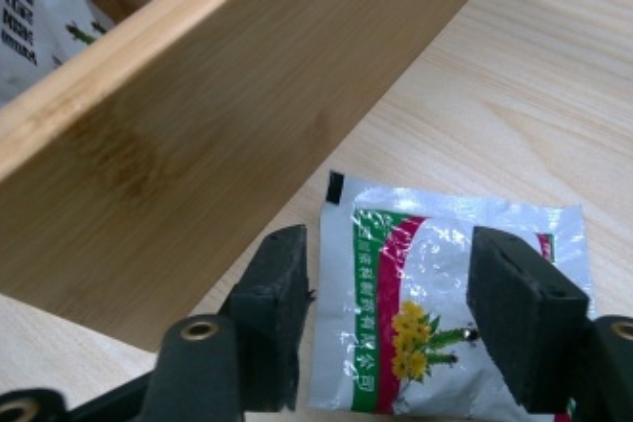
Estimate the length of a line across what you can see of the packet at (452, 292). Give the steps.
Real size ≈ 6.6 cm
Edge pixels: (440, 414), (462, 199)
Apparent size = √((462 − 440)² + (414 − 199)²) = 216 px
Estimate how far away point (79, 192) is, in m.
0.075
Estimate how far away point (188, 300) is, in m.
0.123
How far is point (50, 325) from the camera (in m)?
0.128
